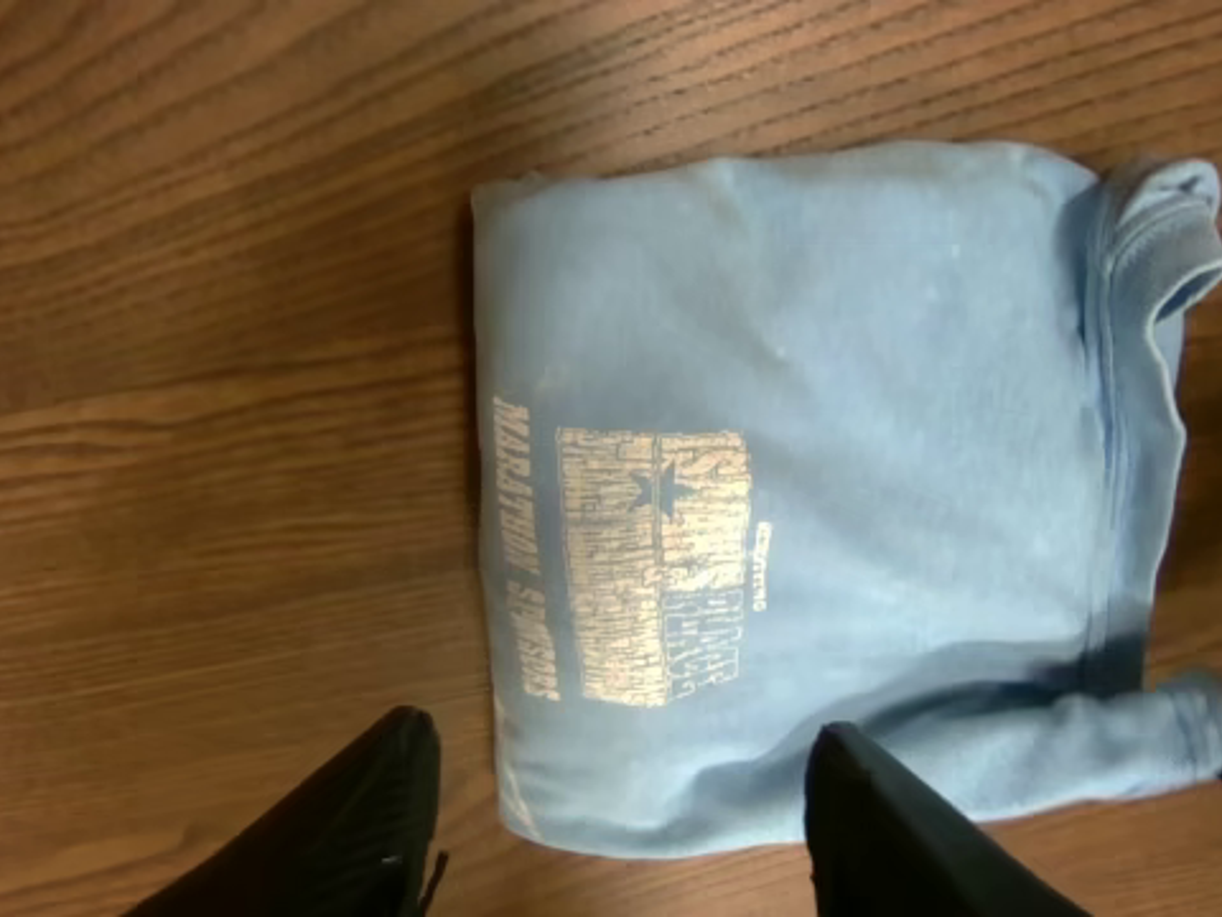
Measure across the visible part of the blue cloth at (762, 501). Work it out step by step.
Real span ≈ 20.0 cm
Opposite edges: (483, 524), (1176, 468)
Span in pixels = √((1176 - 483)² + (524 - 468)²) = 695 px
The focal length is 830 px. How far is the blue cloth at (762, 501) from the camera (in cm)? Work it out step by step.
Depth = focal length × real span / span in pixels = 830 × 20.0 / 695 = 23.9 cm
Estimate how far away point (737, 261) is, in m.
0.206
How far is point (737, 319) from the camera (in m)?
0.209
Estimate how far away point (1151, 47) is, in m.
0.230
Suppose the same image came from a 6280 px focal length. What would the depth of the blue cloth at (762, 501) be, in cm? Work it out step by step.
Depth = focal length × real span / span in pixels = 6280 × 20.0 / 695 = 180.7 cm
